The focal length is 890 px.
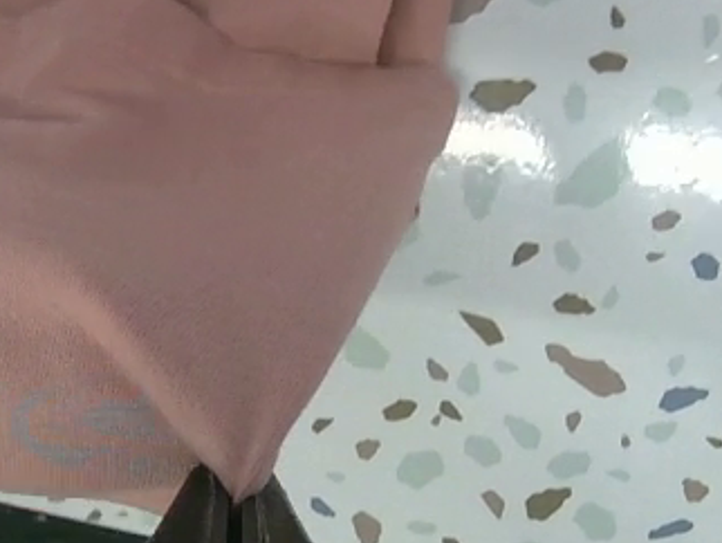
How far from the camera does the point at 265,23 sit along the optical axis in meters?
0.285

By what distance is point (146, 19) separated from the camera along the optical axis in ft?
0.901

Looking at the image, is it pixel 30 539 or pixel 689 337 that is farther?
pixel 30 539

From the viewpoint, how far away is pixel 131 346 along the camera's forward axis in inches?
5.26

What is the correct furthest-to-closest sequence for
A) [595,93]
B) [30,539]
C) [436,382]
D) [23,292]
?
[30,539]
[436,382]
[595,93]
[23,292]

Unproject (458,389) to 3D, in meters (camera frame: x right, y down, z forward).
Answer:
(0.036, 0.044, 0.334)

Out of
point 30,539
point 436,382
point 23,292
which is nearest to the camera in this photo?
point 23,292

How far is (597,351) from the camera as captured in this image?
320 mm

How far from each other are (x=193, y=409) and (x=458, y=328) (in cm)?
20.3

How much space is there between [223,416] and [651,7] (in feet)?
0.659

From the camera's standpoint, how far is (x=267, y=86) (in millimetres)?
265

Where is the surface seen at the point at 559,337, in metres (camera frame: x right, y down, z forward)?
(0.069, 0.024, 0.320)

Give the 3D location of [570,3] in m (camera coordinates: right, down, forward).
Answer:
(0.060, -0.077, 0.278)

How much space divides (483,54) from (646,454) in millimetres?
156

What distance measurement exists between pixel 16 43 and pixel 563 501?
25.9 cm

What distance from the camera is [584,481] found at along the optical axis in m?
0.341

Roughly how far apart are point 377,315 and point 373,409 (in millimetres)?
41

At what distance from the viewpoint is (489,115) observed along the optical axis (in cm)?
29.4

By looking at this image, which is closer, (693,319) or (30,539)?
(693,319)

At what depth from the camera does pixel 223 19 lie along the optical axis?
0.288 m

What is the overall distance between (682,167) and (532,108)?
0.049 m

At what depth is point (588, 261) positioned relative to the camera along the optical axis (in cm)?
30.8
